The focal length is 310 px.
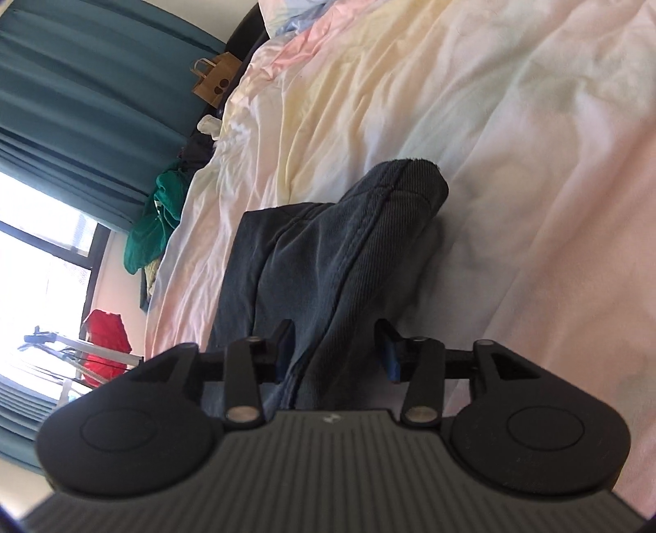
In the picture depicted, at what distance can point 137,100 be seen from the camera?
1310 millimetres

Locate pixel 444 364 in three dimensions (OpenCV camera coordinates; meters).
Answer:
(0.031, 0.031, 0.078)

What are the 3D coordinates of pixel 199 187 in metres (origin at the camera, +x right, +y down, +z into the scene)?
(-0.267, -0.133, 0.558)

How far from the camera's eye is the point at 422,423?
0.05m

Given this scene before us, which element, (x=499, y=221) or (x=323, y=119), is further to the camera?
(x=323, y=119)

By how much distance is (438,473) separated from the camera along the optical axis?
1.56 inches

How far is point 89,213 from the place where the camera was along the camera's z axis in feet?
3.99

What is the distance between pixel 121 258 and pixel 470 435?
1903 mm

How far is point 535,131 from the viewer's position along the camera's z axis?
0.434 feet

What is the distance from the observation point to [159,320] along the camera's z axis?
51.7 centimetres

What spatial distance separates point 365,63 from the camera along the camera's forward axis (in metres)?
0.29

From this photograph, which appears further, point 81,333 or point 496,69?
point 81,333

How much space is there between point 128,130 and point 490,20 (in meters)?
1.76

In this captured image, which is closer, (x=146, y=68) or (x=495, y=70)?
(x=495, y=70)

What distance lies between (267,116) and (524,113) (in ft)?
1.41

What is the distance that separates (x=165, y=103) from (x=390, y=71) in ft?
5.55

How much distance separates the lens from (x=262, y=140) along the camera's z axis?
0.44 m

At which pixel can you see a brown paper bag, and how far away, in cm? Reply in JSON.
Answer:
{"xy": [215, 80], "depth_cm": 132.4}

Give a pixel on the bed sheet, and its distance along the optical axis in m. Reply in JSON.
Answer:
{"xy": [513, 123], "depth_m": 0.145}
